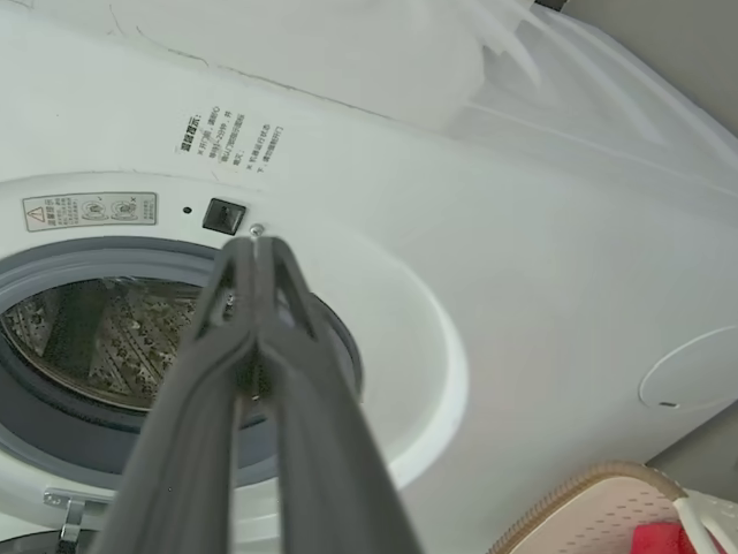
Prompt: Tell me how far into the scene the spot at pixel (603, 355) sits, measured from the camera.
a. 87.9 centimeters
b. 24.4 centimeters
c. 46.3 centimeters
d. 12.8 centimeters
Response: c

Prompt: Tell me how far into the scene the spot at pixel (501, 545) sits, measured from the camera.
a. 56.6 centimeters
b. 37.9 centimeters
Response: a

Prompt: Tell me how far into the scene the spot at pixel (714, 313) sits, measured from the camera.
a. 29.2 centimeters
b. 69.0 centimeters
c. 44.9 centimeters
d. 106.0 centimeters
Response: c

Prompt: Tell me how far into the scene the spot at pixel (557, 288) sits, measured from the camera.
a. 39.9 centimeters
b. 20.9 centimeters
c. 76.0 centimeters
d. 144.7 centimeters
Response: a

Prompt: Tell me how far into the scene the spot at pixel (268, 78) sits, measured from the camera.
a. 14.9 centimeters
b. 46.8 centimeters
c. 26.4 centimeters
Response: c

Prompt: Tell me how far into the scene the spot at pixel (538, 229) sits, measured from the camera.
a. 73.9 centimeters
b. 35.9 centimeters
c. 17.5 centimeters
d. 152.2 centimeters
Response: b

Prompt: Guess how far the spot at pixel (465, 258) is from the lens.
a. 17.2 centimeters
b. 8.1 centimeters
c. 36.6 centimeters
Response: c

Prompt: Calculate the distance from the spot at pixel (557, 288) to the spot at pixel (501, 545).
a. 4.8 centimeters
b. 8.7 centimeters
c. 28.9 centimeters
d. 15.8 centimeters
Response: c

